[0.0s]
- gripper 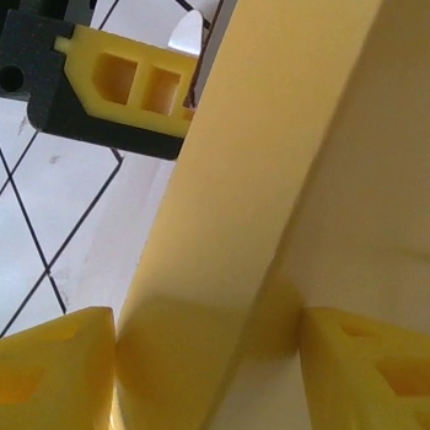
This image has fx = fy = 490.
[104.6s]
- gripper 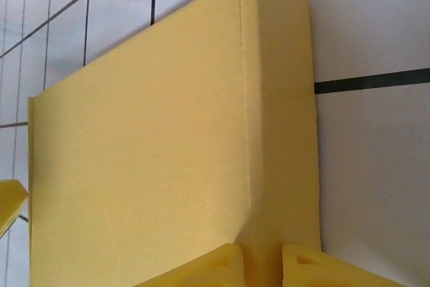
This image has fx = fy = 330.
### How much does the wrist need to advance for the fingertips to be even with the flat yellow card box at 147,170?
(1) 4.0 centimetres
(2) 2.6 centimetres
(1)

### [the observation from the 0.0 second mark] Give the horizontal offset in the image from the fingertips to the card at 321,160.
1.7 centimetres to the right

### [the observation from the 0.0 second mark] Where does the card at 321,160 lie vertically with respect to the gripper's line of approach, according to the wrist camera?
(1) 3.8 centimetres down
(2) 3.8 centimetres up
(2)

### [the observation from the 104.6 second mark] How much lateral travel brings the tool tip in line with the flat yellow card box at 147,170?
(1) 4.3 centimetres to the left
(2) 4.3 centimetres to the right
(1)

